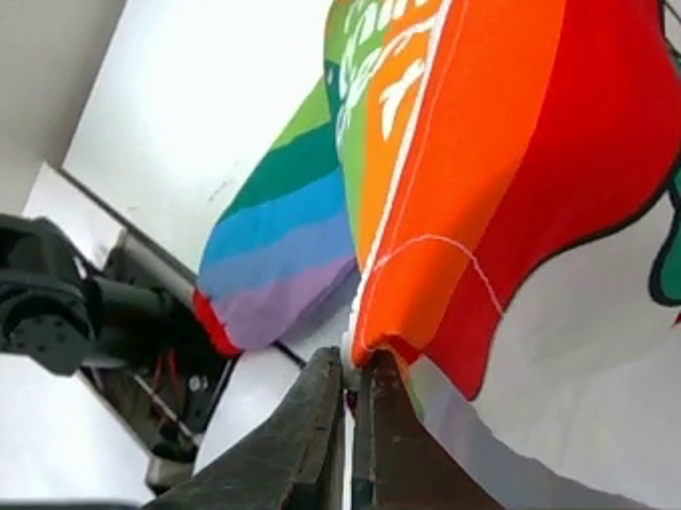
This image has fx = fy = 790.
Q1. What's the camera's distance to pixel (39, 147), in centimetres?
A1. 82 cm.

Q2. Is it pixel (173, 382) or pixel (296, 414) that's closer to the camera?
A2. Pixel (296, 414).

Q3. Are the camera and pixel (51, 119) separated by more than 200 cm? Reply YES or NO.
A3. NO.

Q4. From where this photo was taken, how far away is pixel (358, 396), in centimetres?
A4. 12 cm.

